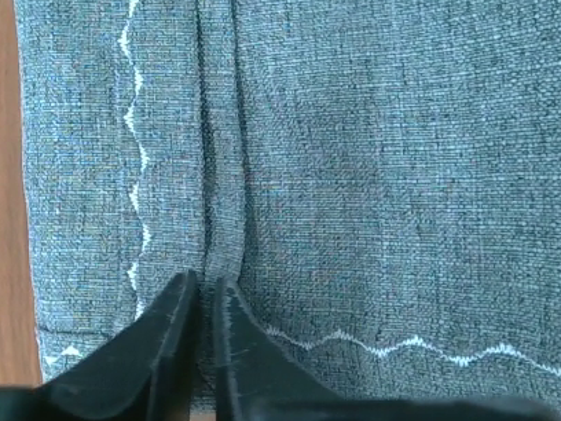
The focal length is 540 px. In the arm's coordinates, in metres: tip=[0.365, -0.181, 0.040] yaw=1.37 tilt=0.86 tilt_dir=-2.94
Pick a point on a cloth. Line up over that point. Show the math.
Cloth: pixel (366, 94)
Going straight down, the gripper lands at: (206, 289)
Gap right in the image ≈ 0.040 m
Gap up in the image ≈ 0.054 m
Image right, in the arm's axes = (cos(yaw), sin(yaw)) = (cos(1.37), sin(1.37)) = (0.199, 0.980)
Image up, in the arm's axes = (-sin(yaw), cos(yaw)) = (-0.980, 0.199)
Move = gap right × image right + gap up × image up = 0.040 × (0.199, 0.980) + 0.054 × (-0.980, 0.199) = (-0.045, 0.050) m
Target = tip + move = (0.365, -0.181) + (-0.045, 0.050) = (0.320, -0.131) m
Length of the move = √((-0.045)² + 0.050²) = 0.067 m
Lined up to begin with (within 0.02 m)? 0.067 ≥ 0.02, so no
